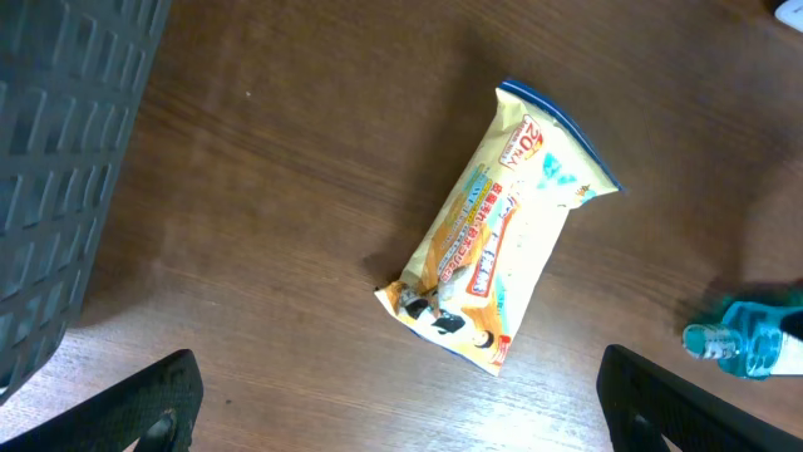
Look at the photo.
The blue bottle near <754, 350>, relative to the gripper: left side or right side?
Right
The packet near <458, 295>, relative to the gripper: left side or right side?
Right
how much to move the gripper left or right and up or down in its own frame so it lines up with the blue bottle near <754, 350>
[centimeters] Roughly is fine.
Right: 32 cm; down: 19 cm
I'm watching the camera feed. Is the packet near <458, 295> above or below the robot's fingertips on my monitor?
Above
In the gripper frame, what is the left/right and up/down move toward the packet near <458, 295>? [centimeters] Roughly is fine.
Right: 4 cm; down: 10 cm
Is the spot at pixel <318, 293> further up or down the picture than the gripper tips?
Up
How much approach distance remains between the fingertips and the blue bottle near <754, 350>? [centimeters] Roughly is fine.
21 cm
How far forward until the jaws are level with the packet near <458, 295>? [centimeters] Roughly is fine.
17 cm
